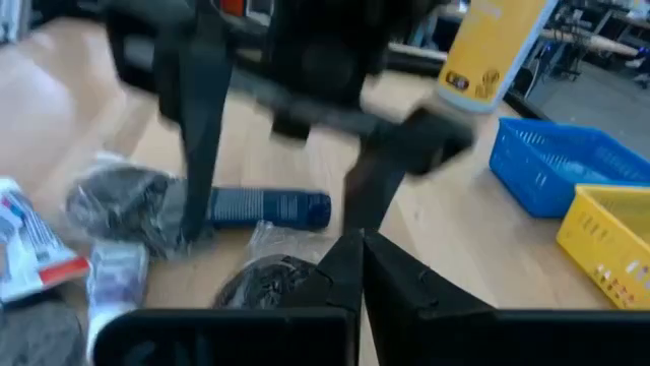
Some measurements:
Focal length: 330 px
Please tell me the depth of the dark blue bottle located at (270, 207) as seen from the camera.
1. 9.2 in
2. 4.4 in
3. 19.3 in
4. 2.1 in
1
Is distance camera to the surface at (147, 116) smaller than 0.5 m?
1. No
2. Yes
2
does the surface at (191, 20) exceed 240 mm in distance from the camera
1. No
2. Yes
1
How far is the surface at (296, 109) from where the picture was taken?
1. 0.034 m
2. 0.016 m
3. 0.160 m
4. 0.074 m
3
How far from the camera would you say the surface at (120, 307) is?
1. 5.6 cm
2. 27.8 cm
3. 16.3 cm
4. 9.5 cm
3
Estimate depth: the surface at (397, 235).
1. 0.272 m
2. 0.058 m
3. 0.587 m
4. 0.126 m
1
